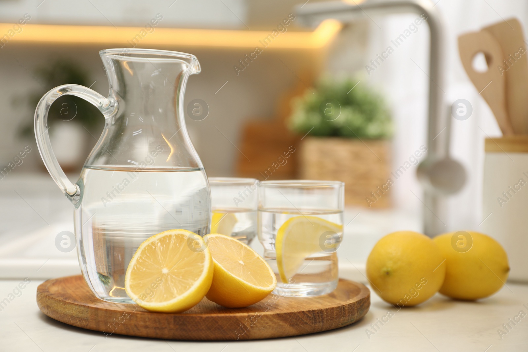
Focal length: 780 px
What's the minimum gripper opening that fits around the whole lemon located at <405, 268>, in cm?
6.3 centimetres
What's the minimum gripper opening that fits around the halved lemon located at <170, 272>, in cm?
6.8 centimetres
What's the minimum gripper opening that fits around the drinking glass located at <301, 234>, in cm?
7.1 centimetres
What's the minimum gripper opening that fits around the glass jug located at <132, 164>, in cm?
13.4 centimetres
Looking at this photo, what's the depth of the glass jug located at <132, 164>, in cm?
61.3 centimetres
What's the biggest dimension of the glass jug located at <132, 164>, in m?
0.199 metres
